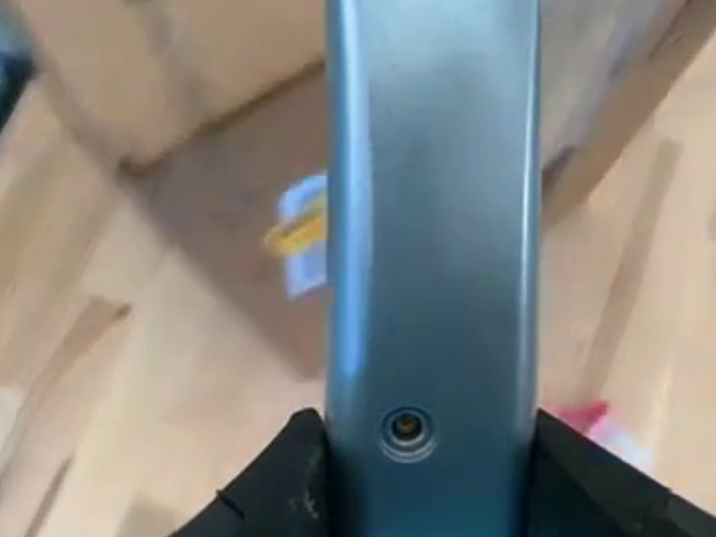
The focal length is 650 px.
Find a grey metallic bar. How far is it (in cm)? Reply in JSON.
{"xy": [431, 42], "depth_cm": 8.0}
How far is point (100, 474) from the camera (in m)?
0.379
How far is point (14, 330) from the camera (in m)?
0.401
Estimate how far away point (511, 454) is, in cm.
9.2
